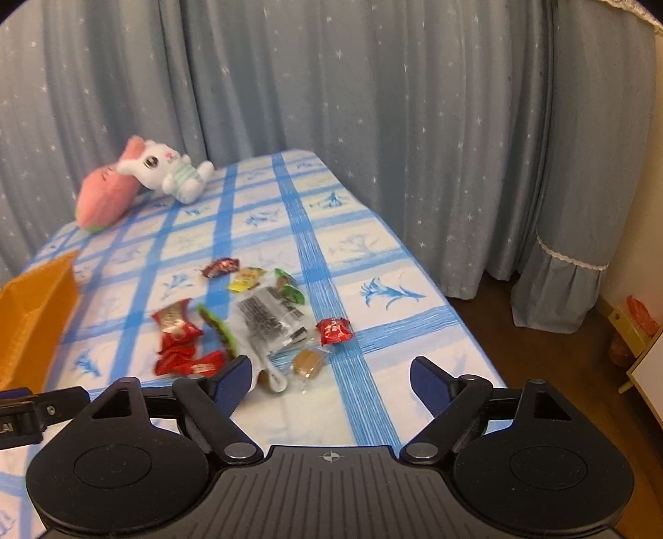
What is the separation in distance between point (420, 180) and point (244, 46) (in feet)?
2.457

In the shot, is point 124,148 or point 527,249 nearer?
point 124,148

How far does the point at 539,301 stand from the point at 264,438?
1.244m

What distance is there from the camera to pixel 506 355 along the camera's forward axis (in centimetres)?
109.0

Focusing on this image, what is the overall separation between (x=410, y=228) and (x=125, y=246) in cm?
99.5

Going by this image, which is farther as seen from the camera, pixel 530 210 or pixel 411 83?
pixel 530 210

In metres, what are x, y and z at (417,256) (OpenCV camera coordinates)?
(0.361, -0.127, 1.256)

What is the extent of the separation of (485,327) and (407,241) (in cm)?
50.8

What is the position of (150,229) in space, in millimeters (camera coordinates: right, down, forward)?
(-344, -110, 513)

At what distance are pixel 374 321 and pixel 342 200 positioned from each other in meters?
0.263

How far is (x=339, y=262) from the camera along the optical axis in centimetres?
36.3

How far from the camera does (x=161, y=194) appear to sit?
26.51 inches

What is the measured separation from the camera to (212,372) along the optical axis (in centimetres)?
22.8

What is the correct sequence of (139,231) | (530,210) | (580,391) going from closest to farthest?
1. (139,231)
2. (580,391)
3. (530,210)

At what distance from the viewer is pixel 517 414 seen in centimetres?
6.4

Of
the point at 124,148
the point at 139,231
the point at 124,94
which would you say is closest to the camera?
the point at 139,231

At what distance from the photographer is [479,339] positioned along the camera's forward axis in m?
1.176

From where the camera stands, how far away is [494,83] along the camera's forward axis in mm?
743

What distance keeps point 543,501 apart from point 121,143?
104.7 cm

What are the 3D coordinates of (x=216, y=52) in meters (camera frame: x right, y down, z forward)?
(-0.278, -0.573, 0.559)

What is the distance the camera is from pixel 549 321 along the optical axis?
1.099 meters

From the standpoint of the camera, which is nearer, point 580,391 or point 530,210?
point 580,391

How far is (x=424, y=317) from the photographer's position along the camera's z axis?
0.279m
